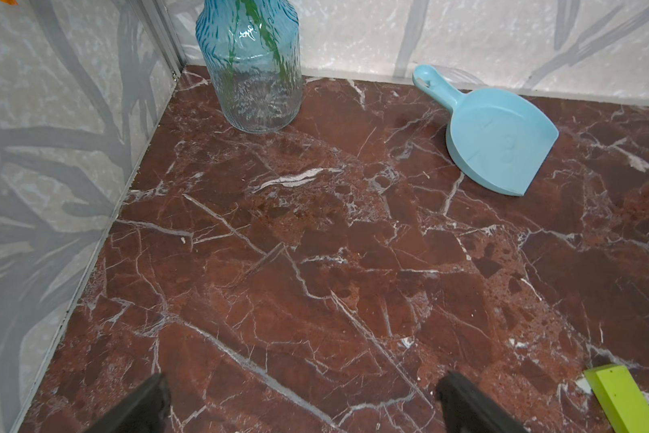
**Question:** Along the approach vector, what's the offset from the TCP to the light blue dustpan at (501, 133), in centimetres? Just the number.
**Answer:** 33.5

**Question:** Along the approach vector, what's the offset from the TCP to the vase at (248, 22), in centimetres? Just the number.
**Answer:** 30.7

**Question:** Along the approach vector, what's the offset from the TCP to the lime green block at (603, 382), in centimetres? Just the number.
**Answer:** 10.3

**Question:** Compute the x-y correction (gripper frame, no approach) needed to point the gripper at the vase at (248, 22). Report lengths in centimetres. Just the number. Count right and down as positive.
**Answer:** [-6.3, -14.7]

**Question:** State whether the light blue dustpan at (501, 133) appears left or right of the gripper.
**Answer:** right

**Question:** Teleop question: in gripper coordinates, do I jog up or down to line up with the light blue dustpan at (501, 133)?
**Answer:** up

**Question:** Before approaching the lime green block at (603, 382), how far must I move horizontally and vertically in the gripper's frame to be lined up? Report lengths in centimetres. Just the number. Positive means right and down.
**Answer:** [+27.8, +14.2]

